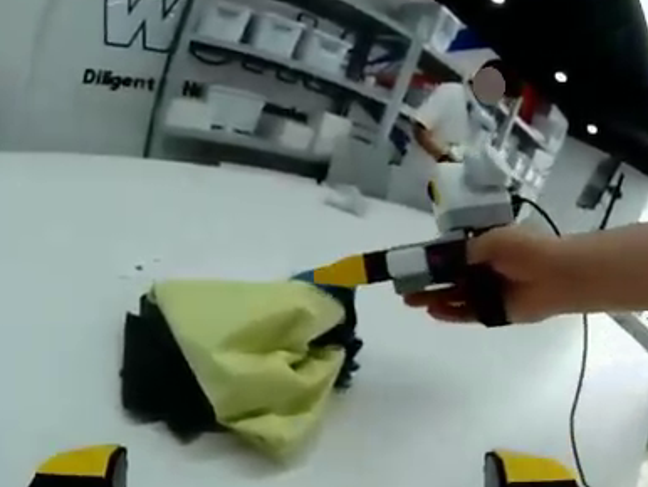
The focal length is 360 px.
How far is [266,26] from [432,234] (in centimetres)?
160.2

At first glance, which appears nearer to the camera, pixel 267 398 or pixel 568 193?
pixel 267 398

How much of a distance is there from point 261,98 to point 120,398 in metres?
2.318

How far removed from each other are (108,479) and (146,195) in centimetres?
65.6

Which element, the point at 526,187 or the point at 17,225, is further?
the point at 526,187

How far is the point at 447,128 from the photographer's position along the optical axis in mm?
1439

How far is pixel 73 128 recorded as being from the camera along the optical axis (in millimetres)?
1935

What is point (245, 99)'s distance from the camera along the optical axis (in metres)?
2.189

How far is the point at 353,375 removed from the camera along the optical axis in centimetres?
36.5

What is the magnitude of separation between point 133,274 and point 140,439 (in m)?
0.233

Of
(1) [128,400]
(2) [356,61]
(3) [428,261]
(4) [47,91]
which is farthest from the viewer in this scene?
(2) [356,61]

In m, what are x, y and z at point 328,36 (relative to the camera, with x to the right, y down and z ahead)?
(0.041, -1.334, 2.006)

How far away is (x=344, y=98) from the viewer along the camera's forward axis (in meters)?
2.909

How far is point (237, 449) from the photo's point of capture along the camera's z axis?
23.3 centimetres

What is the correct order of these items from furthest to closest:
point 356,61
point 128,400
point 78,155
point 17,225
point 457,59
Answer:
point 457,59 > point 356,61 > point 78,155 > point 17,225 > point 128,400

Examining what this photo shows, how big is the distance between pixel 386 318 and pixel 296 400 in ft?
0.954

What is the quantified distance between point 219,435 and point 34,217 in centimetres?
46.1

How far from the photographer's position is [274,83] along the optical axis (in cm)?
259.7

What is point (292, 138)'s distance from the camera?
237.9cm

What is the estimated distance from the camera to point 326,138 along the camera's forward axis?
242.6 cm

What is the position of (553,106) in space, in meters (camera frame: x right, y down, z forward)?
(3.134, -2.007, 3.928)

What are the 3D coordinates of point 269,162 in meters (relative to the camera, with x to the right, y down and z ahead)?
(-0.417, -0.642, 2.717)

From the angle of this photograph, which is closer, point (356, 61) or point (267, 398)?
point (267, 398)
